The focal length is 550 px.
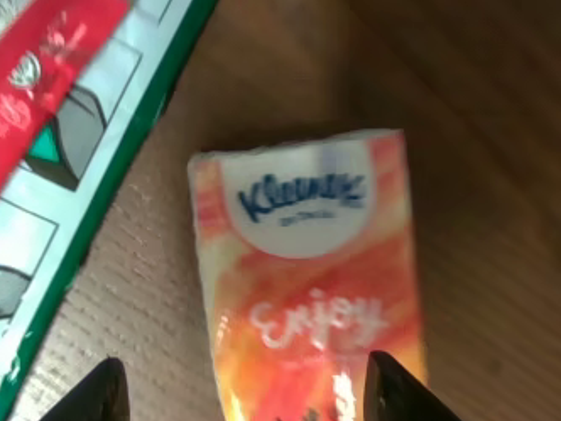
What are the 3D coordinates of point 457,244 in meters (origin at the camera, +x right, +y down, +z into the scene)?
(0.052, 0.010, 0.167)

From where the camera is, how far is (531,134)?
0.170 metres

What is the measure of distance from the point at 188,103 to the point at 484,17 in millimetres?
90

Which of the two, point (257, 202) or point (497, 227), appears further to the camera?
point (497, 227)

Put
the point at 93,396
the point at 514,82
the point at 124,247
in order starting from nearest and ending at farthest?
1. the point at 93,396
2. the point at 124,247
3. the point at 514,82

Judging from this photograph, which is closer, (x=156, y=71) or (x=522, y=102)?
(x=156, y=71)

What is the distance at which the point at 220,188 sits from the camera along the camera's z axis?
123mm

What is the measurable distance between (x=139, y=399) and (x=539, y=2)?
16.4 centimetres

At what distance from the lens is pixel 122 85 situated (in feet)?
0.441

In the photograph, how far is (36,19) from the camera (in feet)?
0.398

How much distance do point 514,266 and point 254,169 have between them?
94 mm

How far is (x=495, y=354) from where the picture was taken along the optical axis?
0.565ft

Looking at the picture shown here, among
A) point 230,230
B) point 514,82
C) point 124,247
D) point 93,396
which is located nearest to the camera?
point 93,396

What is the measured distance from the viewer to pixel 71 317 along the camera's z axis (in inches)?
5.74

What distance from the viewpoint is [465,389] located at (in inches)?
6.74

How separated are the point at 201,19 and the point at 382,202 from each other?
0.218 feet

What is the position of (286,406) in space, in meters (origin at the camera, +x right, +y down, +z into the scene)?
(0.001, 0.047, 0.131)

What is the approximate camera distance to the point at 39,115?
0.125m

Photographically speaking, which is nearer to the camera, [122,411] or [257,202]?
[122,411]

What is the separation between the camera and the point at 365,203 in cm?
13.2

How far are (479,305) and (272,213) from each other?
0.264ft

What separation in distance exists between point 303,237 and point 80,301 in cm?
6.5

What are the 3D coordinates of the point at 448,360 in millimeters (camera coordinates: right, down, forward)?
(50, 45, 169)
